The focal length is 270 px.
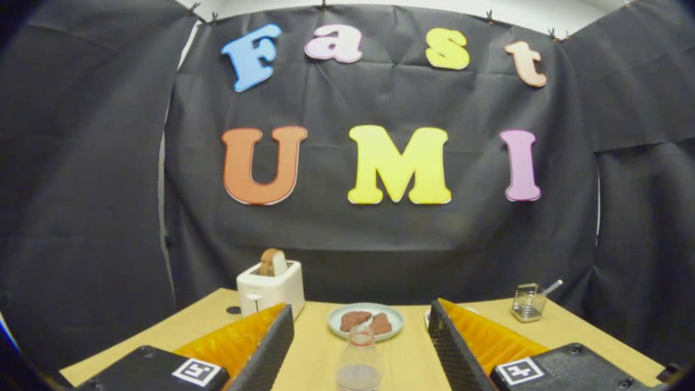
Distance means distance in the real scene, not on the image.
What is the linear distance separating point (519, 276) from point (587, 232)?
41.0cm

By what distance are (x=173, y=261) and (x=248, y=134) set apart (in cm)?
64.3

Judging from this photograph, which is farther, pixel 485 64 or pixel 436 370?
pixel 485 64

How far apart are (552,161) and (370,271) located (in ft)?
2.835

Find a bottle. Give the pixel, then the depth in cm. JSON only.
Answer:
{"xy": [358, 381], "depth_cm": 23.7}

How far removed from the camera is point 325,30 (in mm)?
954

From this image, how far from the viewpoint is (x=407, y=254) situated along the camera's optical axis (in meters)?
0.844

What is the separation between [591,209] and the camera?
0.807m

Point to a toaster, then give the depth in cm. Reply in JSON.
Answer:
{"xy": [269, 287], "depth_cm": 57.3}

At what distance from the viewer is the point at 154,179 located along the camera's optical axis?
0.841 metres

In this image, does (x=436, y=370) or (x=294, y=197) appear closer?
(x=436, y=370)

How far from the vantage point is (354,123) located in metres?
0.913

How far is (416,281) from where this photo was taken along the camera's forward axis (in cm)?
84.0

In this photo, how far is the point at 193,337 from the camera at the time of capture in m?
0.507

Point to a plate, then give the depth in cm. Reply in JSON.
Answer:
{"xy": [365, 320], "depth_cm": 63.6}

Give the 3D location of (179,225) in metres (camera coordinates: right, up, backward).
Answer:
(-0.648, -0.125, -0.907)

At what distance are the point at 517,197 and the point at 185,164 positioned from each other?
4.042ft

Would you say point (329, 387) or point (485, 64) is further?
point (485, 64)

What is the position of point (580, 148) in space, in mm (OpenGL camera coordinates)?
(988, 244, -834)

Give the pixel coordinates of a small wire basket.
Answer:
(528, 302)

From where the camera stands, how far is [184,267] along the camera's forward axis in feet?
2.938
